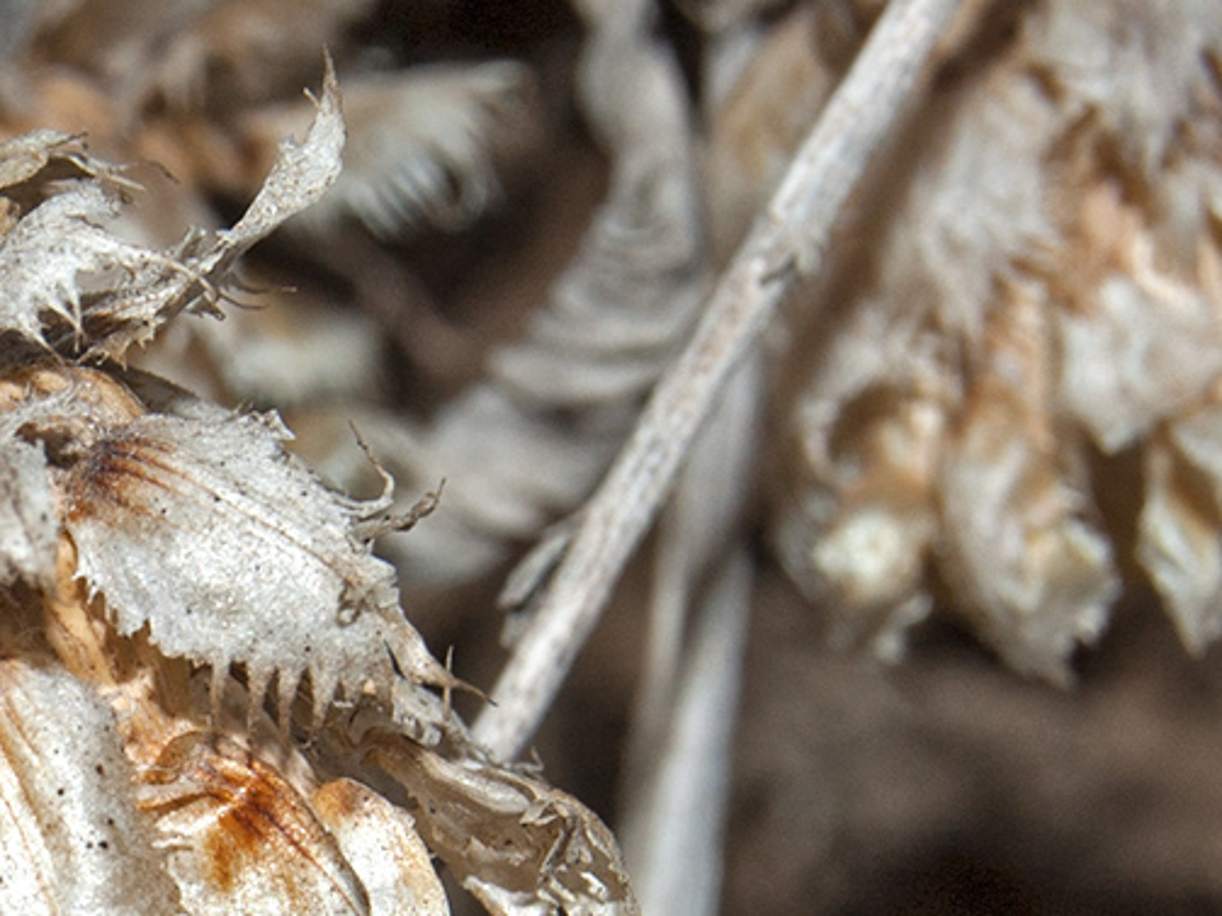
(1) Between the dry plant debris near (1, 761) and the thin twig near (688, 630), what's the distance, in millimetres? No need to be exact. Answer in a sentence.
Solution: The straight-line distance between the dry plant debris near (1, 761) and the thin twig near (688, 630) is 26 mm.
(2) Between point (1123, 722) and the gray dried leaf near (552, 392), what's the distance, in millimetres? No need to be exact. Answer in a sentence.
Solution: The straight-line distance between point (1123, 722) and the gray dried leaf near (552, 392) is 31 mm.
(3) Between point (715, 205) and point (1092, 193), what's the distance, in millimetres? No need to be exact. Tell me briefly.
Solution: The straight-line distance between point (715, 205) and point (1092, 193) is 10 mm.
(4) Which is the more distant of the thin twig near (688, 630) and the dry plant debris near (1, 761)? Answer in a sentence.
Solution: Between the thin twig near (688, 630) and the dry plant debris near (1, 761), the one lying at greater depth is the thin twig.
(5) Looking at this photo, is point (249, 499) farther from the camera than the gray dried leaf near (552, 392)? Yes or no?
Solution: No
